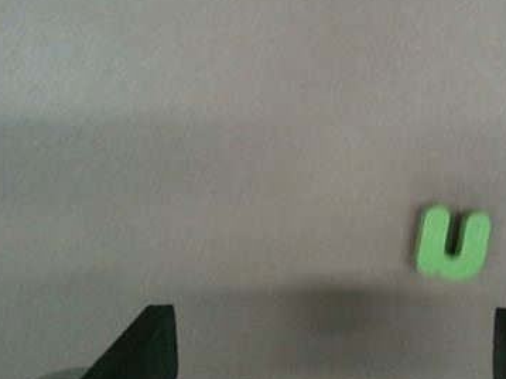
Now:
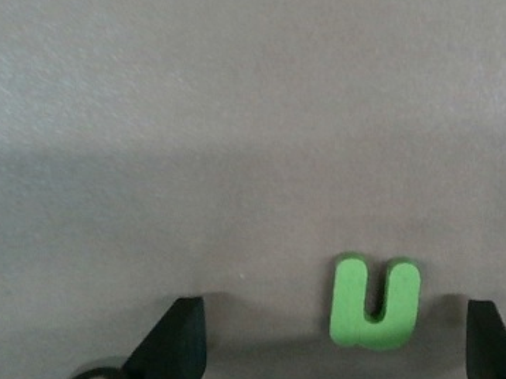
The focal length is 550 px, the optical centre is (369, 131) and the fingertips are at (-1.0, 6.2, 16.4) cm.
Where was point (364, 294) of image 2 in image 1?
[446, 234]
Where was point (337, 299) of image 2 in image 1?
[424, 236]
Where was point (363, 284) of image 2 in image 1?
[446, 227]
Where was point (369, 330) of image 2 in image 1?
[447, 263]
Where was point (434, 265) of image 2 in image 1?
[501, 218]
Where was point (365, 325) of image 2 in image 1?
[444, 259]
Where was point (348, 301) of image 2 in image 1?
[433, 239]
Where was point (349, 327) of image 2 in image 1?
[432, 259]
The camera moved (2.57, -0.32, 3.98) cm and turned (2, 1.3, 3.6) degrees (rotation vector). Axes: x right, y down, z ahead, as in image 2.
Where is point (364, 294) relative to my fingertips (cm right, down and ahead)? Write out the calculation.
In image 1: (446, 234)
Lens distortion: small
Corrected for the turn = (446, 234) rotated by (-2, -1.3, -3.6) degrees = (441, 249)
Disparity in x = 441 − 364 = 77 px
Pixels from centre = 441 − 369 = 72 px
Depth = (focal length × move right − pixels from centre × move ahead) ÷ disparity = (550 × 2.57 − 72 × 3.98) ÷ 77 = (1413.5 − 286.56) ÷ 77 = 1126.94 ÷ 77 = 14.6 cm
Right of the camera = (x − centre x) × depth ÷ focal length = (364 − 369) × 14.6 ÷ 550 = -0.1 cm
Down from the camera = (y − centre y) × depth ÷ focal length = (294 − 131) × 14.6 ÷ 550 = 4.3 cm
From the fingertips = (right, down, depth) − fingertips = (-0.1, 4.3, 14.6) − (-1.0, 6.2, 16.4) = (0.9, -1.9, -1.8) cm
Would the fingertips close on that exact spot? no
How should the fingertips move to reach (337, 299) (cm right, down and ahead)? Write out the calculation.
In image 1: (424, 236)
Lens distortion: small
Corrected for the turn = (424, 236) rotated by (-2, -1.3, -3.6) degrees = (419, 252)
Disparity in x = 419 − 337 = 82 px
Pixels from centre = 419 − 369 = 50 px
Depth = (focal length × move right − pixels from centre × move ahead) ÷ disparity = (550 × 2.57 − 50 × 3.98) ÷ 82 = (1413.5 − 199) ÷ 82 = 1214.5 ÷ 82 = 14.8 cm
Right of the camera = (x − centre x) × depth ÷ focal length = (337 − 369) × 14.8 ÷ 550 = -0.9 cm
Down from the camera = (y − centre y) × depth ÷ focal length = (299 − 131) × 14.8 ÷ 550 = 4.5 cm
From the fingertips = (right, down, depth) − fingertips = (-0.9, 4.5, 14.8) − (-1.0, 6.2, 16.4) = (0.1, -1.7, -1.6) cm
Would the fingertips close on that exact spot? no
